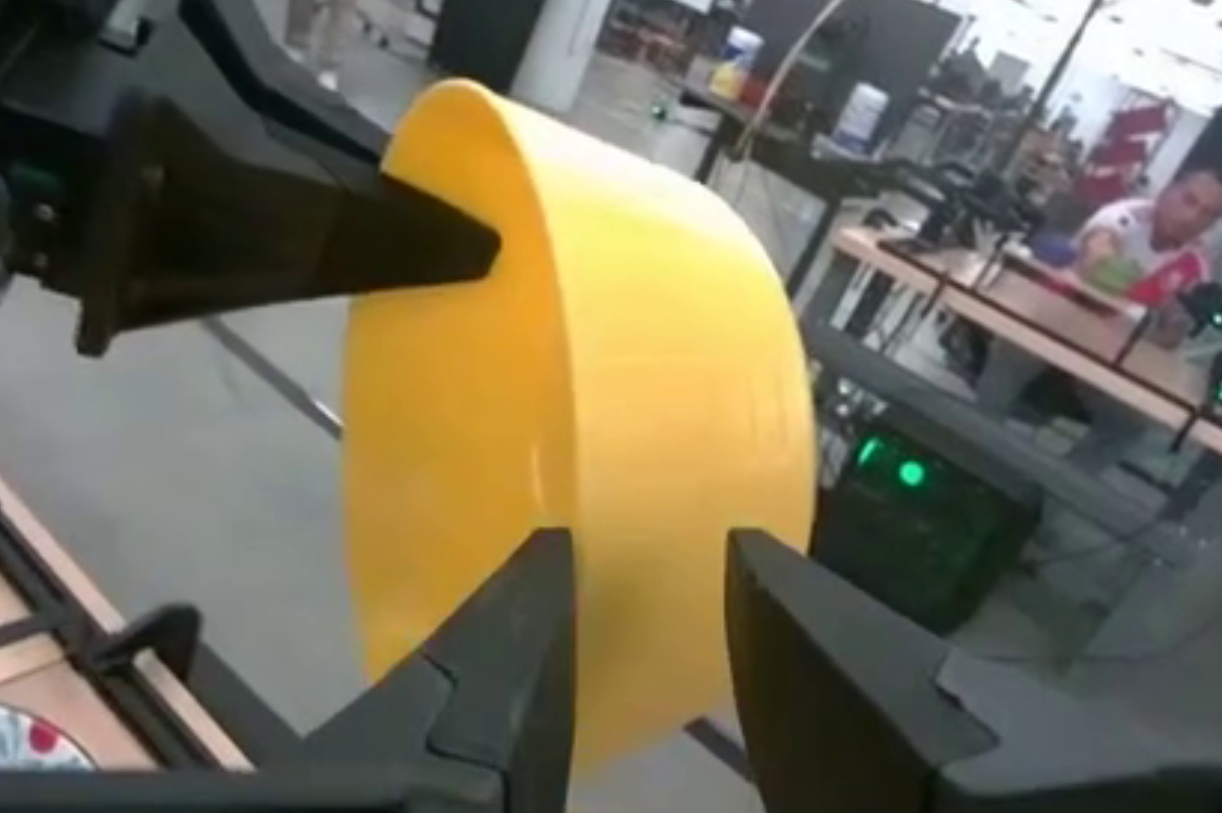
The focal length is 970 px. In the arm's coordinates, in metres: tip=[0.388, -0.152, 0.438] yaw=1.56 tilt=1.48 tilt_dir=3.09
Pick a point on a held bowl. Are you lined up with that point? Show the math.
Held bowl: at (600, 451)
Going straight down, the gripper lands at: (611, 631)
Gap right in the image: about -0.008 m
Gap up in the image: about 0.011 m
Image right, in the arm's axes = (cos(yaw), sin(yaw)) = (cos(1.56), sin(1.56)) = (0.011, 1.000)
Image up, in the arm's axes = (-sin(yaw), cos(yaw)) = (-1.000, 0.011)
Move = gap right * image right + gap up * image up = -0.008 * (0.011, 1.000) + 0.011 * (-1.000, 0.011) = (-0.011, -0.008) m
Goal = tip + move = (0.388, -0.152) + (-0.011, -0.008) = (0.377, -0.160) m
Length of the move = sqrt((-0.011)^2 + (-0.008)^2) = 0.014 m
Lined up (within 0.02 m)? 0.014 < 0.02, so yes
